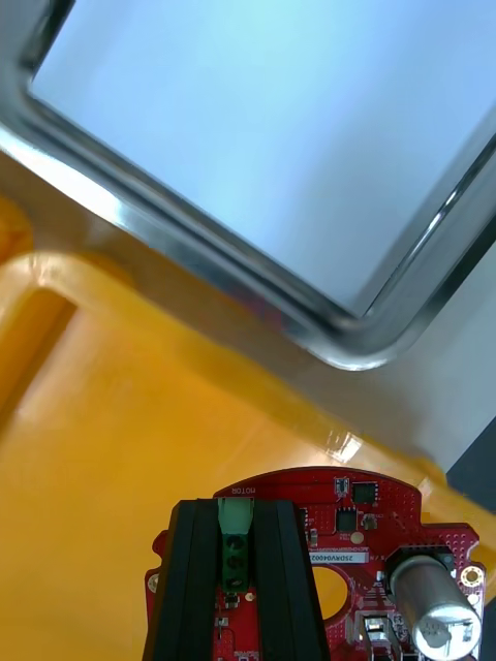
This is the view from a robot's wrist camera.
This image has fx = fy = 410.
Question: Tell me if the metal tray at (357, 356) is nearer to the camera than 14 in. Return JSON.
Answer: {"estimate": true}

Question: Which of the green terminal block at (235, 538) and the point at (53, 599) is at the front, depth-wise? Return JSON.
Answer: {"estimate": "green terminal block at (235, 538)"}

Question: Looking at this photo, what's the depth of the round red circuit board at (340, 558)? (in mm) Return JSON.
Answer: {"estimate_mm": 115}

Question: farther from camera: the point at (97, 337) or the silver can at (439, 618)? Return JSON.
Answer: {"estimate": "point at (97, 337)"}

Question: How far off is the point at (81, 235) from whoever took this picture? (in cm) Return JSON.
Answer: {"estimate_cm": 21.3}

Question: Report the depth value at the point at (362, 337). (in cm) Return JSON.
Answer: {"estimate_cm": 22.7}

